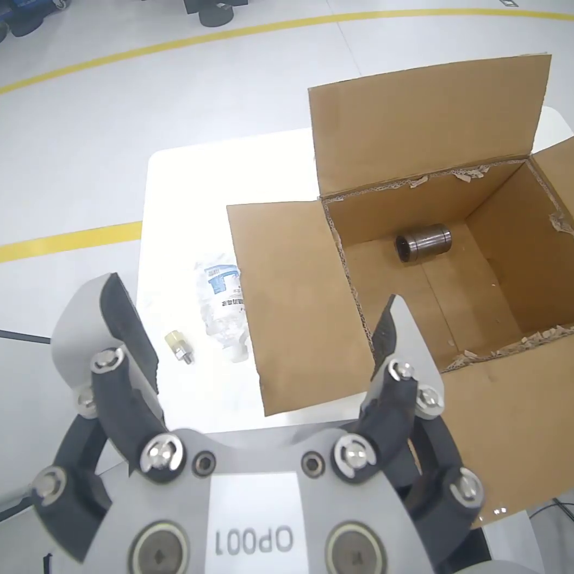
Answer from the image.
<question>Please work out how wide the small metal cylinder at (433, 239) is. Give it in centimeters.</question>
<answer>I'd say 5 cm.</answer>
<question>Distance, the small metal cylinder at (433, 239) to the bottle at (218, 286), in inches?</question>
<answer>roughly 14 in</answer>
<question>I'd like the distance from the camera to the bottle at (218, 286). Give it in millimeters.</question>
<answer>It's 419 mm away.</answer>
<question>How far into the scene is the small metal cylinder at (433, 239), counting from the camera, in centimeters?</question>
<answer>It's 41 cm away.</answer>
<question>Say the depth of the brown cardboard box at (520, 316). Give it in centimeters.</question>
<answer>The depth is 40 cm.</answer>
